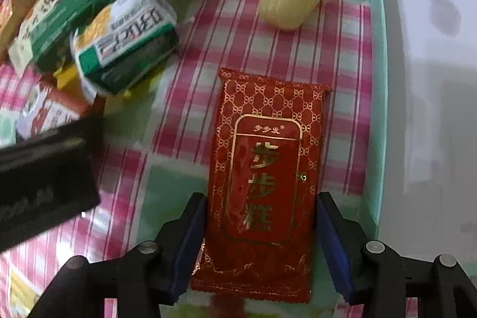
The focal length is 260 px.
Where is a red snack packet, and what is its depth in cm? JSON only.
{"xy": [268, 126], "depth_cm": 12.1}
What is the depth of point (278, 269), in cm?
10.5
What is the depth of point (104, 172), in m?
0.131
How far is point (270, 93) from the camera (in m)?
0.124
